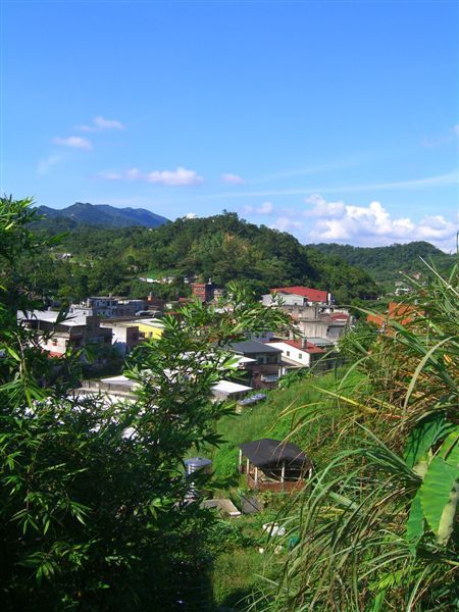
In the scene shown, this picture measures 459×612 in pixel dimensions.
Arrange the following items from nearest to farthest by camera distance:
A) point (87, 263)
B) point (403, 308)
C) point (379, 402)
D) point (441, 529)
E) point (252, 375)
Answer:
point (441, 529) < point (379, 402) < point (403, 308) < point (252, 375) < point (87, 263)

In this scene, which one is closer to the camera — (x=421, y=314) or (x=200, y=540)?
(x=421, y=314)

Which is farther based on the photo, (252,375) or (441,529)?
(252,375)

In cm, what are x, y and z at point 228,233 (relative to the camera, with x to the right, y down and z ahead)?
(-6, -827, 6359)

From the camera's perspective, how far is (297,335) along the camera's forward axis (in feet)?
10.7

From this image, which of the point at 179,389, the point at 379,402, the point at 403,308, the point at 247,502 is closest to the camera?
the point at 379,402

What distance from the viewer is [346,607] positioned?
1537mm

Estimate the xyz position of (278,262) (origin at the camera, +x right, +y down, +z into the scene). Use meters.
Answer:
(5.04, -4.42, 57.09)

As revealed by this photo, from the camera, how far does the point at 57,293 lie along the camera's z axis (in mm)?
2713

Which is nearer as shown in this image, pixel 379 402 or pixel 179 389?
pixel 379 402

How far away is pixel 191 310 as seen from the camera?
2.97 m

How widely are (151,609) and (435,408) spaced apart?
1658mm

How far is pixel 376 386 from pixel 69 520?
1323 millimetres

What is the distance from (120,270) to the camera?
50.3m

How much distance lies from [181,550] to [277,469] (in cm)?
744

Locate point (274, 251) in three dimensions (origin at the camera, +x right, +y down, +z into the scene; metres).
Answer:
(4.86, -5.85, 60.06)

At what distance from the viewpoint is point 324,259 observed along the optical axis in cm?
6788

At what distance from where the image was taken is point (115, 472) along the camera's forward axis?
229 centimetres

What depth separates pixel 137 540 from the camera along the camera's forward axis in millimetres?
2398

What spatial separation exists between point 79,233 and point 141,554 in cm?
8053

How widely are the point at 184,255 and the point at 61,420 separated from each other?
5664 centimetres

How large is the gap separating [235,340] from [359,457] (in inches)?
49.2

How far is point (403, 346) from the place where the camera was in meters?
1.87
